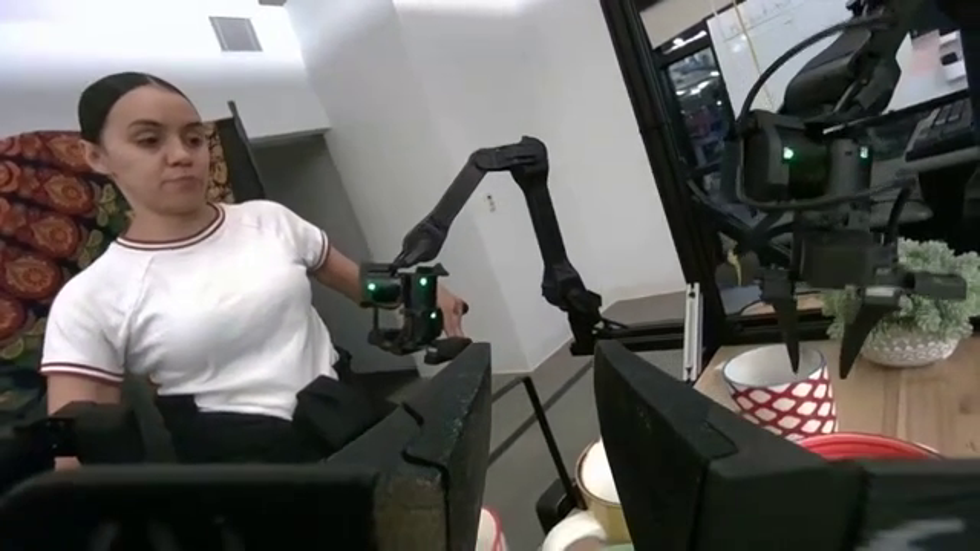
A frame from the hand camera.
the patterned mug at pixel 784,398 horizontal side vs hand:
Right.
Aim at the patterned mug at pixel 784,398 image vertical direction:
Down.
